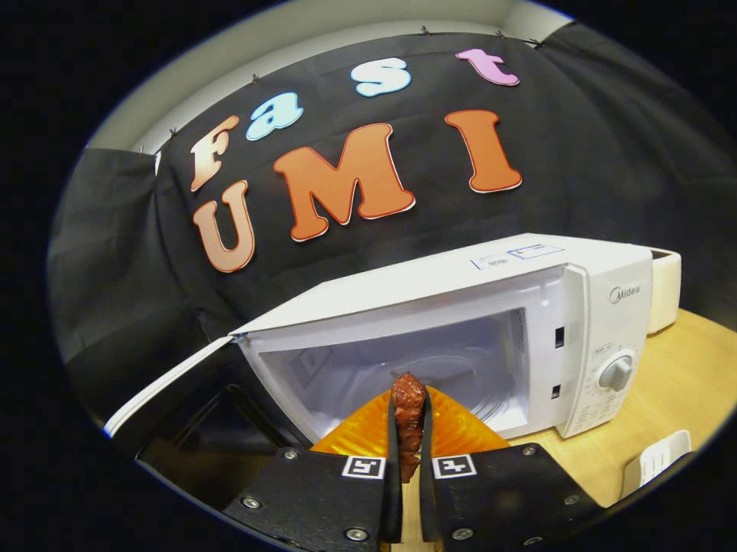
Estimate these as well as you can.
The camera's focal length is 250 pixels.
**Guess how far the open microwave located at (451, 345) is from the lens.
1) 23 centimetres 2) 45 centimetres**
2

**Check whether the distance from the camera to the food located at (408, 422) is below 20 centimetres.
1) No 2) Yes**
2

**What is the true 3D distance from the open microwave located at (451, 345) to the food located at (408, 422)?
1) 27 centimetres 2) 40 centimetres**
2

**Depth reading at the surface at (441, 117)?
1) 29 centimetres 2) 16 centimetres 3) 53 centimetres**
3

